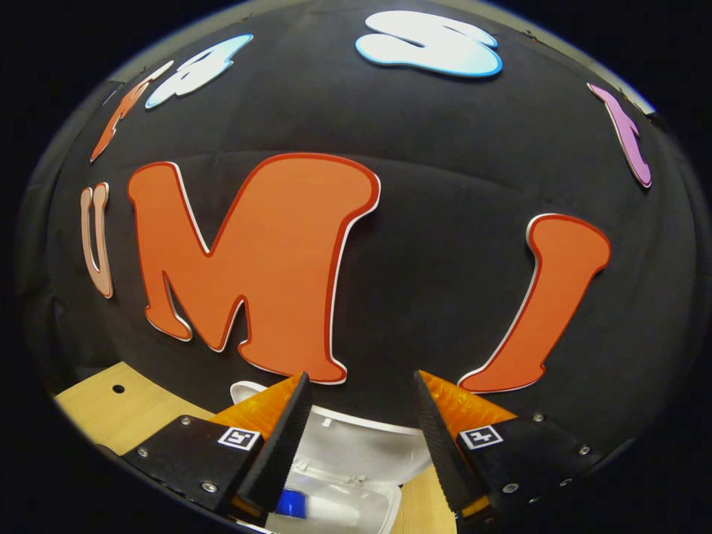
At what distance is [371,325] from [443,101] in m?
0.268

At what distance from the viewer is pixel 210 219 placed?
21.9 centimetres

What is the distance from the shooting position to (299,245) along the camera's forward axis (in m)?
0.215

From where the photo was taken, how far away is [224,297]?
245 millimetres

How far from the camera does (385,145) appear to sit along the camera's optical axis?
185mm

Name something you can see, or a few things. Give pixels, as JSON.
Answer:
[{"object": "bin", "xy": [358, 452]}]

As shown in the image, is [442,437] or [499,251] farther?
[499,251]

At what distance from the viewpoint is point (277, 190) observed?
0.201 meters

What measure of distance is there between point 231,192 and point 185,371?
39.4 cm

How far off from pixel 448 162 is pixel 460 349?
219mm

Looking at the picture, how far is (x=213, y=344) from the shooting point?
0.278 m

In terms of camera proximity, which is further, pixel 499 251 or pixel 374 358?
pixel 374 358

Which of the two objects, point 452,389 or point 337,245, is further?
point 337,245

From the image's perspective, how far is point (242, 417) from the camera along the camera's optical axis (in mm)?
78

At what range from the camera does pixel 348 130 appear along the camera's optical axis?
0.184 metres

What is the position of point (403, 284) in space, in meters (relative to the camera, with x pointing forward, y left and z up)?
(0.219, -0.045, -0.018)

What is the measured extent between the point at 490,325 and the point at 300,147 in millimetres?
278

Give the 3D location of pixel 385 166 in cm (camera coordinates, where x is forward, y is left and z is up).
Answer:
(19.0, -2.5, 9.9)
